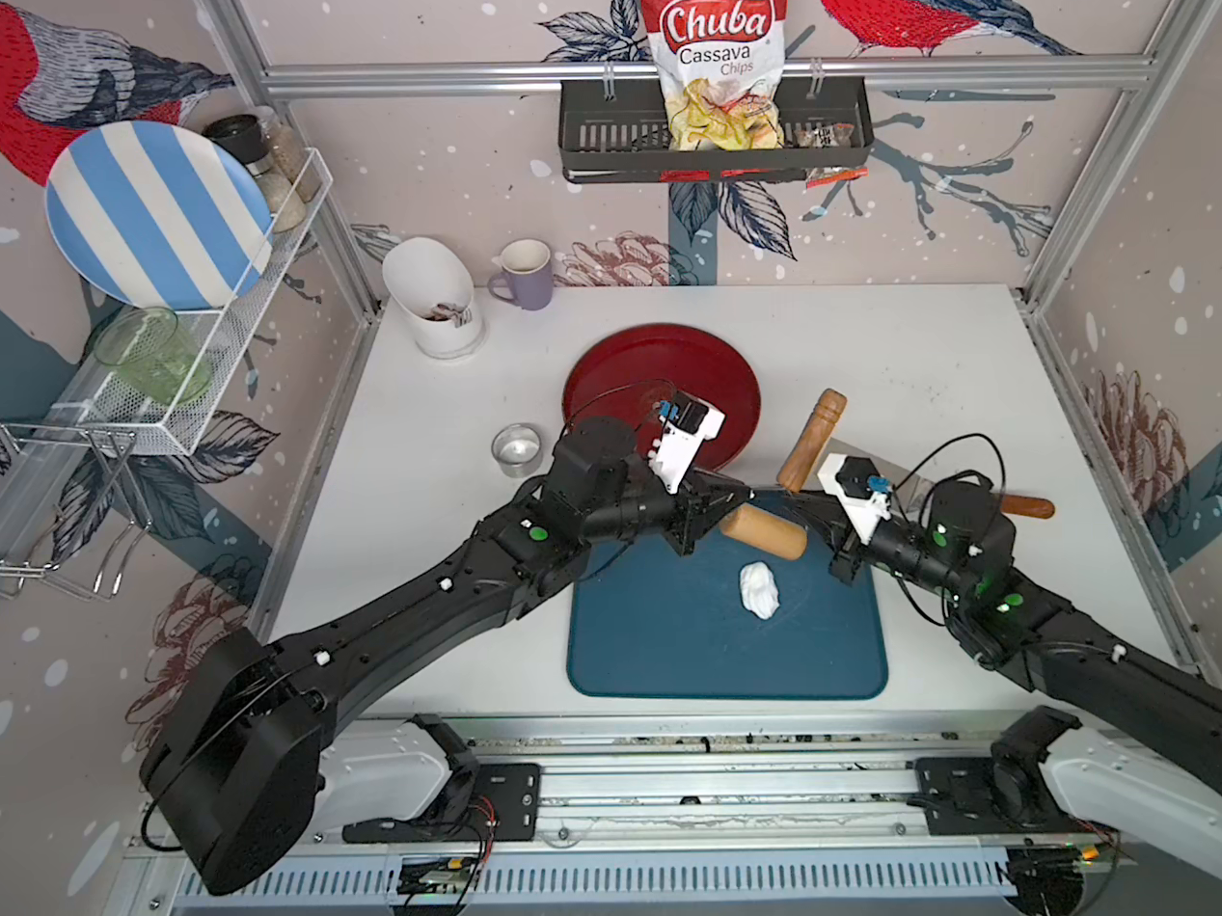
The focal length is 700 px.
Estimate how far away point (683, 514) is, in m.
0.66
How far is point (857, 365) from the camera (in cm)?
113.2
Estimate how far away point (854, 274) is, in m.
1.27
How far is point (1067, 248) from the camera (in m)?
1.18
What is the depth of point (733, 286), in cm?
126.3
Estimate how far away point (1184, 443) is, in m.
0.94
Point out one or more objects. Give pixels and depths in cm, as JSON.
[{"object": "white dough piece", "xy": [759, 591], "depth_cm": 87.3}]
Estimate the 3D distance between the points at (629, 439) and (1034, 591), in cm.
39.1
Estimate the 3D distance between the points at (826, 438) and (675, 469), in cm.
17.9
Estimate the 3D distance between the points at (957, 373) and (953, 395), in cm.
5.4
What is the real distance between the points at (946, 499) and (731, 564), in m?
0.35
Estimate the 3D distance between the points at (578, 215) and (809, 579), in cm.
67.2
